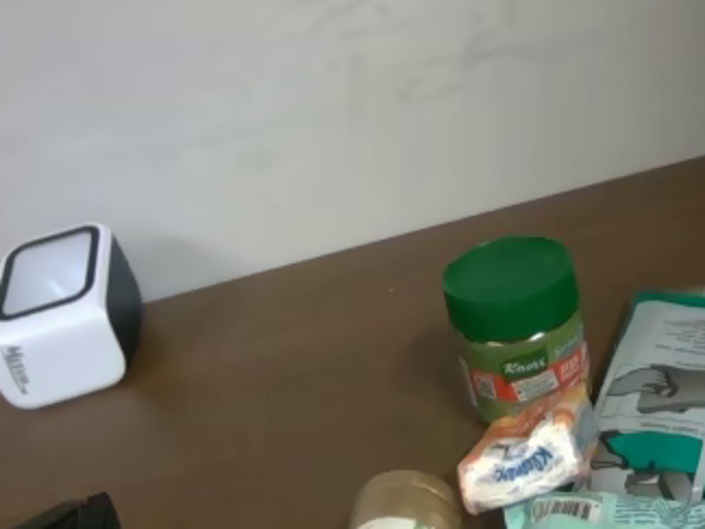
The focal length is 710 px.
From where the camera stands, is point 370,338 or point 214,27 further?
point 214,27

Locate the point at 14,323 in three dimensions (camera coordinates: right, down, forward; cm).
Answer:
(-23.3, 4.2, 52.9)

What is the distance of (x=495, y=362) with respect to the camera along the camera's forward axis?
33.8cm

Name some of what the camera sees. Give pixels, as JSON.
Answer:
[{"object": "green-lidded glass jar", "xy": [518, 345]}]

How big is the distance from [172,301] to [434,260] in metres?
0.24

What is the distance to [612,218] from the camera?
54.3 centimetres

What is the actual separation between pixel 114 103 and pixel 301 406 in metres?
0.30

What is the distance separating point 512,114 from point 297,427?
0.32 metres

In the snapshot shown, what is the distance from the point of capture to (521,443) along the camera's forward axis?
10.74 inches

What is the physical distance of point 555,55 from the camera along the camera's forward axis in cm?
56.0

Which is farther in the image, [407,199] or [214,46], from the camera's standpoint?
[407,199]

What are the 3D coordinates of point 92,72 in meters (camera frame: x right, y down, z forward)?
(-0.196, -0.146, 0.578)

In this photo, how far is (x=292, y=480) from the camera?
386 mm

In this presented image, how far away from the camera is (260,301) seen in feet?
1.97

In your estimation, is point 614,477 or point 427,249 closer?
point 614,477

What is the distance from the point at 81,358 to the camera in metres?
0.53

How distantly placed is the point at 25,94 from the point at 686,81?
531 millimetres

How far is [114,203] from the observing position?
2.050 ft
